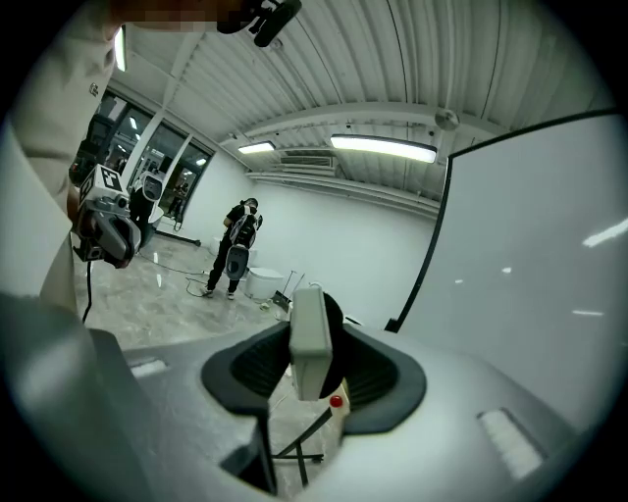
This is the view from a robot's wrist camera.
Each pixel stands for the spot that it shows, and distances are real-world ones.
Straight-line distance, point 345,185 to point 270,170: 7.8 feet.
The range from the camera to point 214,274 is 6.1 feet.
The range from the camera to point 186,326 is 3.7 feet.
